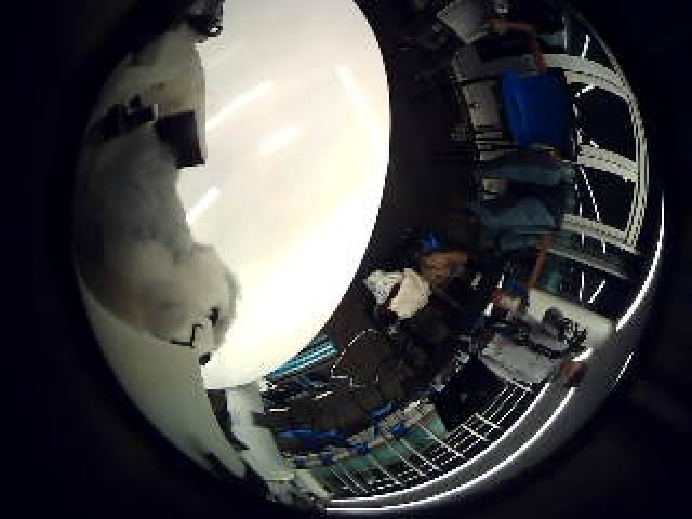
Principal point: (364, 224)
Prompt: distance from camera to the surface at (264, 197)? [cm] Roughly is fine. Just the number.
Response: 18

Prompt: Am I right that the surface at (314, 297) is closer to the camera than the surface at (418, 206), or not? True or false?
Response: True

Prompt: I want to know how far the surface at (481, 135) is from the camera. [cm] Roughly is fine. Just the number.
Response: 162

Prompt: Compute the depth of the surface at (241, 122) in camera coordinates. [cm] Roughly is fine. Just the number.
Response: 14

Prompt: Which one is closer to the lens, the surface at (342, 256) or the surface at (321, 344), in this image?
Response: surface at (342, 256)

